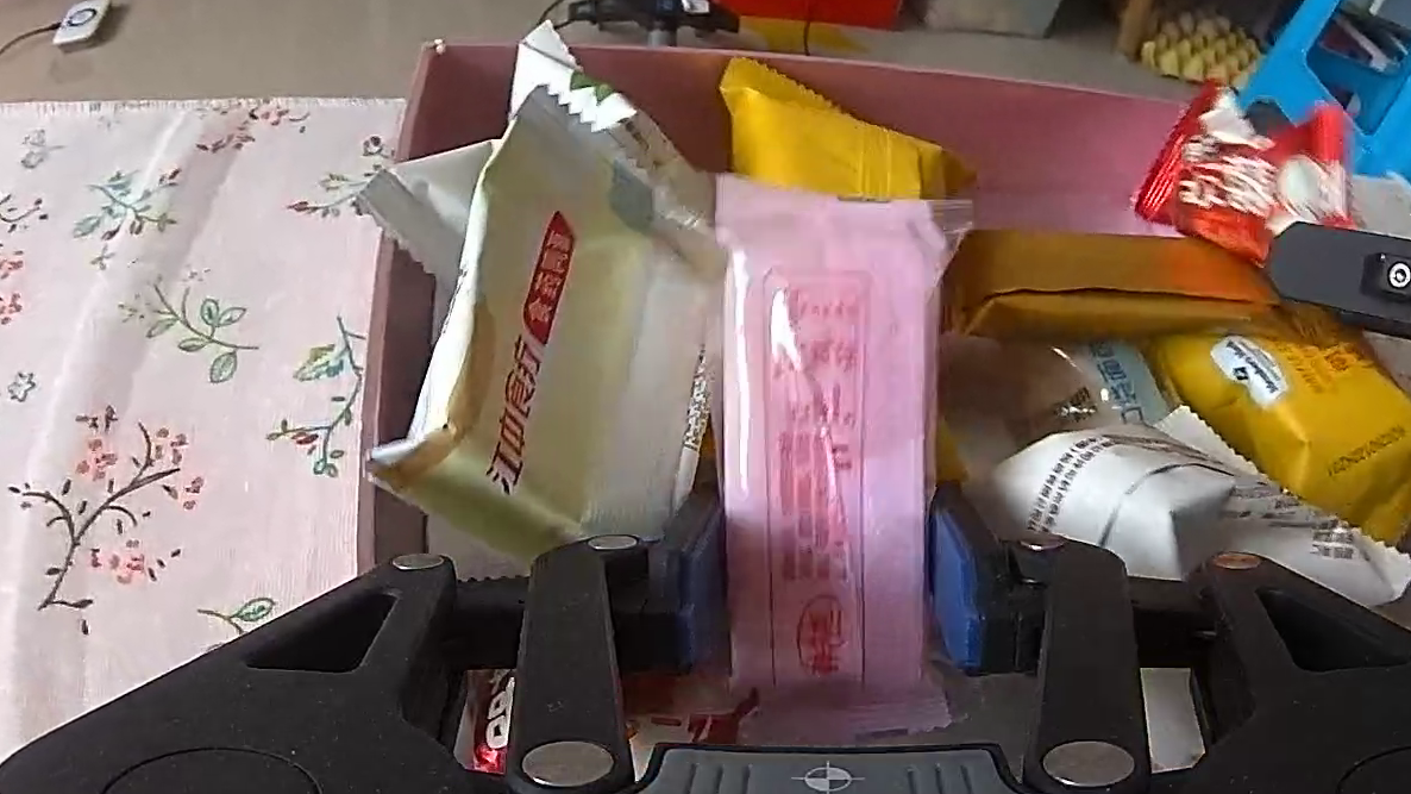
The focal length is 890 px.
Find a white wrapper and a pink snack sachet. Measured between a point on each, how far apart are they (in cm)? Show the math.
White wrapper: at (1128, 491), depth ≈ 13.9 cm
Pink snack sachet: at (829, 420), depth ≈ 13.3 cm
Gap in the image plane ≈ 5.1 cm
Depth gap = 13.9 − 13.3 = 0.6 cm
Straight-line distance = √(gap in the image plane² + depth gap²) = √(5.1² + 0.6²) = 5.1 cm
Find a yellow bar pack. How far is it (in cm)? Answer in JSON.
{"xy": [1305, 407], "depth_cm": 19.1}
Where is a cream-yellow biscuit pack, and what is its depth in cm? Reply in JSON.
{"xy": [555, 349], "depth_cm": 14.5}
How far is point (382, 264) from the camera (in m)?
0.152
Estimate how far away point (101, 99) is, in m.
0.648
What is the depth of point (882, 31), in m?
1.054
